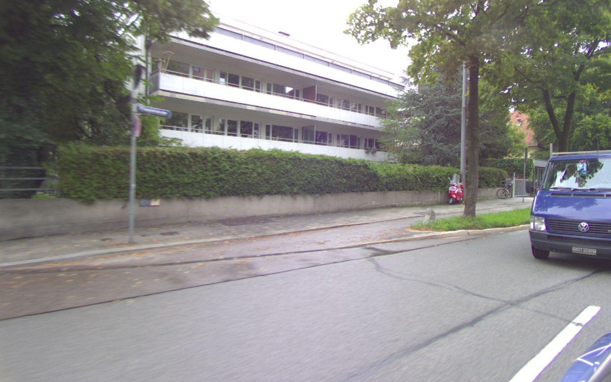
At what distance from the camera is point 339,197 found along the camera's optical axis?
14368 millimetres

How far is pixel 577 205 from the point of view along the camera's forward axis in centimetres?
660

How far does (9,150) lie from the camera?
8045 millimetres

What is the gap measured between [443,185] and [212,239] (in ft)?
50.0

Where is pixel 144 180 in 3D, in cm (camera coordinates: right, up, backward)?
(-419, 26, -929)

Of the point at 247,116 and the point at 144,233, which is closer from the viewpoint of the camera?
the point at 144,233

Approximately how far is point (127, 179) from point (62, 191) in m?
1.40

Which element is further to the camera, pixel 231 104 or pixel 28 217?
pixel 231 104

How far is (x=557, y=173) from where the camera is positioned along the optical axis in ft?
26.8

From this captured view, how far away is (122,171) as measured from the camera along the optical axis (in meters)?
8.87

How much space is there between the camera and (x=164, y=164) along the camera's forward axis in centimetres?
954

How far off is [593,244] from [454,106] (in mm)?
22067

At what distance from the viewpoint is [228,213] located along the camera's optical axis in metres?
11.1

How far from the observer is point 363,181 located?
1526 cm

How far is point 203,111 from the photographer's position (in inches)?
822

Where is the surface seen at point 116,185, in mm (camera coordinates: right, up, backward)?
(-4705, 127, -8861)

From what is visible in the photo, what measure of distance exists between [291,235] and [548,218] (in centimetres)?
550

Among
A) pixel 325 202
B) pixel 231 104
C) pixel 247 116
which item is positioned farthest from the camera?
pixel 247 116

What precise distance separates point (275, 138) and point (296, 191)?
50.6ft

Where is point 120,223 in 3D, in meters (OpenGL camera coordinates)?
(-4.66, -0.79, -9.03)

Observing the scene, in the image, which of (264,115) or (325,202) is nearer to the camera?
(325,202)

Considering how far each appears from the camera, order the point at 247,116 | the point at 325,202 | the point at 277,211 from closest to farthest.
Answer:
the point at 277,211 → the point at 325,202 → the point at 247,116

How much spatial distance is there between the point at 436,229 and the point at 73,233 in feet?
30.7
